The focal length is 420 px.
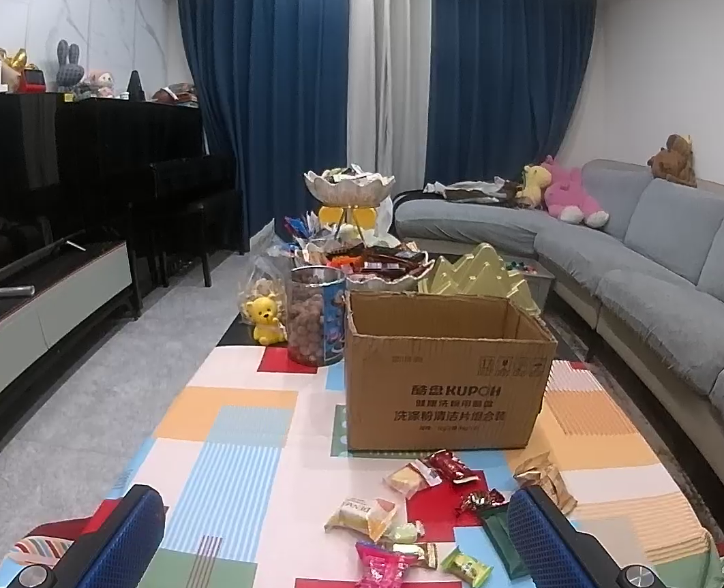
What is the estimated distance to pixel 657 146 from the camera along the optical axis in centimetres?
206.6

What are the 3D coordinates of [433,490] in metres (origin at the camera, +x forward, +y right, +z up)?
(0.418, 0.082, -0.211)

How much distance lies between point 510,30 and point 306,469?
321.8 cm

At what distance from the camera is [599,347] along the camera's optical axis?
1616 mm

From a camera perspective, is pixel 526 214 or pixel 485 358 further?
pixel 526 214

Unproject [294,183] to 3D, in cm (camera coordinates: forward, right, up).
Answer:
(283.2, -45.3, 77.9)

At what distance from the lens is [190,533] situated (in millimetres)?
338

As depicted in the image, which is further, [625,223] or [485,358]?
[625,223]

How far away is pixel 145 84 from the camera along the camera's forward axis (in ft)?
7.87

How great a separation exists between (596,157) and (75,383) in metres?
3.58

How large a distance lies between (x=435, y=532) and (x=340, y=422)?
0.679 feet

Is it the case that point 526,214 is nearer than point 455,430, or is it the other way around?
point 455,430

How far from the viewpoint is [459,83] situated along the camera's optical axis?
2.67 meters

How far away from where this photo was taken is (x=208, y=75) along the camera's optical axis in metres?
2.62

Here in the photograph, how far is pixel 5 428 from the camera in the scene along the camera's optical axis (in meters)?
0.95

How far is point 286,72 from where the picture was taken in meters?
2.59

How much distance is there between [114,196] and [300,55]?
5.353 ft
